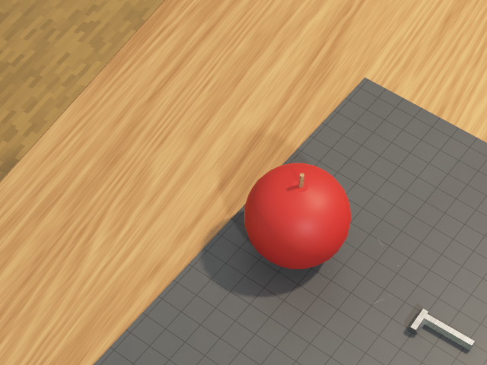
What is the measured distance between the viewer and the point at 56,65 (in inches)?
65.31

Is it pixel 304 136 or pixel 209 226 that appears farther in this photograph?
pixel 304 136

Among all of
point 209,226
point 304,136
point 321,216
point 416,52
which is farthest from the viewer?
point 416,52

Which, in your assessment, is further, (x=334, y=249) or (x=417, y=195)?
(x=417, y=195)

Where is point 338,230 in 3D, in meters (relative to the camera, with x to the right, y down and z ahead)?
(0.054, 0.027, 0.611)

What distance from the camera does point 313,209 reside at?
603mm

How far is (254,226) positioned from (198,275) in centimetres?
5.1

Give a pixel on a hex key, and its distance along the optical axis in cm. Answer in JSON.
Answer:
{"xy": [439, 328], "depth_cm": 61.5}

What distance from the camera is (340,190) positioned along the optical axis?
62.0 cm

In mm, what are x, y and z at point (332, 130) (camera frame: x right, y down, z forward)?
(59, -34, 711)

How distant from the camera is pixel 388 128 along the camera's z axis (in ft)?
2.34

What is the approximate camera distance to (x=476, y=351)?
0.61 meters

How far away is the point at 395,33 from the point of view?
0.77 m

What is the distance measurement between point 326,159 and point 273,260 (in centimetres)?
10.3

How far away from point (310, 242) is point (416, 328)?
3.12 inches

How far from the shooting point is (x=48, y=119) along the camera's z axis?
5.222ft

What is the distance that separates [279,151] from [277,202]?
0.329ft

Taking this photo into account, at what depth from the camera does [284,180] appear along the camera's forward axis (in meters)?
0.61
